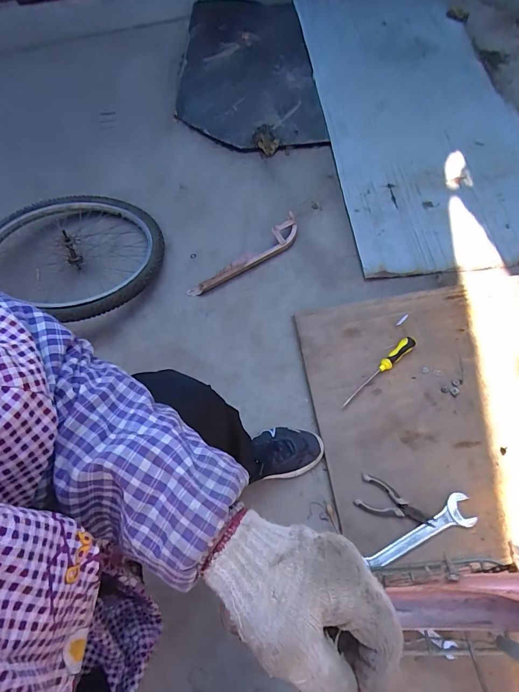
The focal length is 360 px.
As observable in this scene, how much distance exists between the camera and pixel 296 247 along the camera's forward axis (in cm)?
107.4

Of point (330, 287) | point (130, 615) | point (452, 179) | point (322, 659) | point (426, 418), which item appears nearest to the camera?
point (322, 659)

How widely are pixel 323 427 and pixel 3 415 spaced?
69.5cm

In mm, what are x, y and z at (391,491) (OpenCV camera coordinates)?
(267, 294, 736)

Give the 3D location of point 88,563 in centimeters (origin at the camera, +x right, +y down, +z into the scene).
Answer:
(-11.5, 14.6, 24.4)

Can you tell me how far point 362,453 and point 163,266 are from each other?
70.3 cm

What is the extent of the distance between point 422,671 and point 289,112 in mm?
1613

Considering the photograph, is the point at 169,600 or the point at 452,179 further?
the point at 452,179

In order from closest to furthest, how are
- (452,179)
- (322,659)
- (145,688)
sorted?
1. (322,659)
2. (145,688)
3. (452,179)

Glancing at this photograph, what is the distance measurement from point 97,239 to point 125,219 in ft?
0.439

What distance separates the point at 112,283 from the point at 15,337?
835 millimetres

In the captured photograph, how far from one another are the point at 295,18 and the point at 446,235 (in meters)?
1.361

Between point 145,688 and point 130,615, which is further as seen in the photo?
point 145,688

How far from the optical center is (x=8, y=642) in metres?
0.184

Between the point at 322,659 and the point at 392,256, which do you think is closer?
the point at 322,659

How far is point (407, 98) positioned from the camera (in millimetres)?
1404

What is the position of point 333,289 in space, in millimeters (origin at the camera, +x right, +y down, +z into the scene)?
(200, -154, 982)

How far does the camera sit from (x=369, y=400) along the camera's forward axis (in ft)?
2.740

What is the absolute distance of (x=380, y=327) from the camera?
3.018ft

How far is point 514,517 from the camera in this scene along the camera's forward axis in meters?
0.716

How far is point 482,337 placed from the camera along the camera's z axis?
2.934 feet

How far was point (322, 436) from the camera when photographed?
82.0 centimetres

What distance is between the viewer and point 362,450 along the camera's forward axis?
2.608 ft
